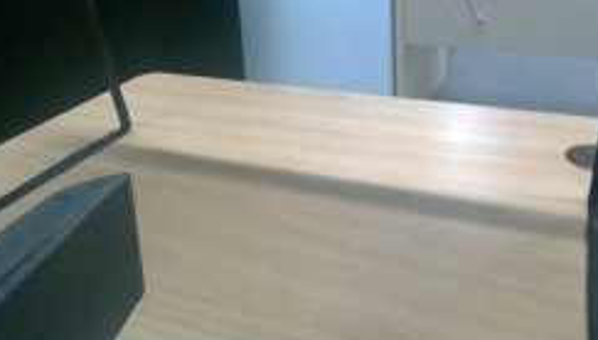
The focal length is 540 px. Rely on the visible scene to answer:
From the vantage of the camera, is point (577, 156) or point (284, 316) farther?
point (577, 156)

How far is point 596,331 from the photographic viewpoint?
0.236 meters

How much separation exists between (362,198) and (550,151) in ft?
0.527

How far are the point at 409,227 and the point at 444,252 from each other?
0.107 feet

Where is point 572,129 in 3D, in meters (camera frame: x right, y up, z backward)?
(0.233, 0.035, -0.435)

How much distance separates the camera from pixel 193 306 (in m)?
0.295

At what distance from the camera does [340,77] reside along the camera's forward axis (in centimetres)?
176.6

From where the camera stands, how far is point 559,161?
15.44 inches

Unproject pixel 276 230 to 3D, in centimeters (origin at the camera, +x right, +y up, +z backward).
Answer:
(-1.3, -3.8, -34.8)

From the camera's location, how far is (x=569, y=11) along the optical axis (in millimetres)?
1337

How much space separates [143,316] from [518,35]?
55.29 inches

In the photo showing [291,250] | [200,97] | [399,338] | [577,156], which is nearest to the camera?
[399,338]

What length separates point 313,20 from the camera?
170.4 cm

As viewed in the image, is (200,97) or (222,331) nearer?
(222,331)

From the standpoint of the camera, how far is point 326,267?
0.311 meters

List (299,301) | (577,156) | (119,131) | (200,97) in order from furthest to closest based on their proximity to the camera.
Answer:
(200,97), (119,131), (577,156), (299,301)

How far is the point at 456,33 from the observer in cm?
151.0

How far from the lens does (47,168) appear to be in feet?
1.510

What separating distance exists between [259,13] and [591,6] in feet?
3.305

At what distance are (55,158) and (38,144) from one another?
0.045 metres

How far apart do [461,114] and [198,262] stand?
28.3cm

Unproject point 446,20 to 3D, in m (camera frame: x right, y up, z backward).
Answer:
(0.429, 0.432, -1.504)

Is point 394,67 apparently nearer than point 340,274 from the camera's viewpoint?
No
